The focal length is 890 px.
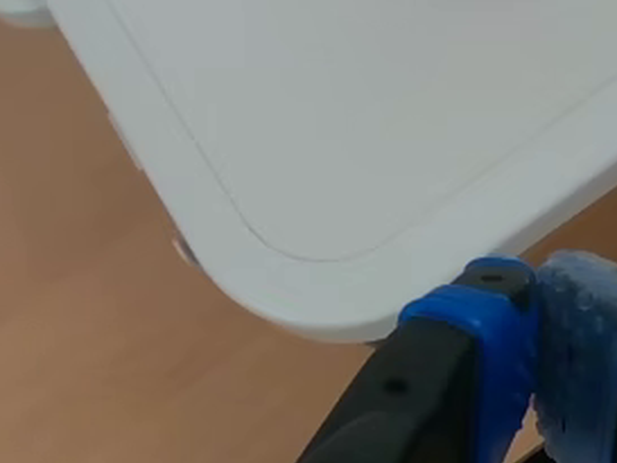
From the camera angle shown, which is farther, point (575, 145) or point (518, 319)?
point (575, 145)

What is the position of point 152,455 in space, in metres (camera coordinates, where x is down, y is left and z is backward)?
(0.135, 0.092, -0.552)

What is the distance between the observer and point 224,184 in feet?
1.037

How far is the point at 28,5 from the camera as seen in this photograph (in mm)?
387

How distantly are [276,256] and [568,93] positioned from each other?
11.1 cm

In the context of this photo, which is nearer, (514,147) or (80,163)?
(514,147)

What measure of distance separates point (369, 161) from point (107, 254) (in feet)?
1.098

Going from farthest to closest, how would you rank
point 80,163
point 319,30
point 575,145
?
point 80,163, point 319,30, point 575,145

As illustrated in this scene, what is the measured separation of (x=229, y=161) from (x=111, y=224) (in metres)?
0.305

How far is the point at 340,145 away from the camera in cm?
30.8

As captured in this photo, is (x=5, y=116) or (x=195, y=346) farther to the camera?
(x=5, y=116)

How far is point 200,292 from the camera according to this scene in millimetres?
570

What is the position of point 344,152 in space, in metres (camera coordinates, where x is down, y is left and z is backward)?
(-0.027, -0.013, -0.307)

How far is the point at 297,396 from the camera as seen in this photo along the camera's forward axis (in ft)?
1.737

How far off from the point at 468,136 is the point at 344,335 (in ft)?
0.259

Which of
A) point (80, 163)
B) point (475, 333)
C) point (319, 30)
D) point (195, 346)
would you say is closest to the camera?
point (475, 333)

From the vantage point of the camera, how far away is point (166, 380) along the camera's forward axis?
0.562 m

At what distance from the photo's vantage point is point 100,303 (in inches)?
23.34

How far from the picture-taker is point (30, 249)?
0.623 m

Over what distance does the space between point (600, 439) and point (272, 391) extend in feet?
1.437

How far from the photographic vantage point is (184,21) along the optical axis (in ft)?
1.123

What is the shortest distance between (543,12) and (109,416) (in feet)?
1.267

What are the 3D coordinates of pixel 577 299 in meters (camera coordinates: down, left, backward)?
(0.009, -0.035, -0.111)
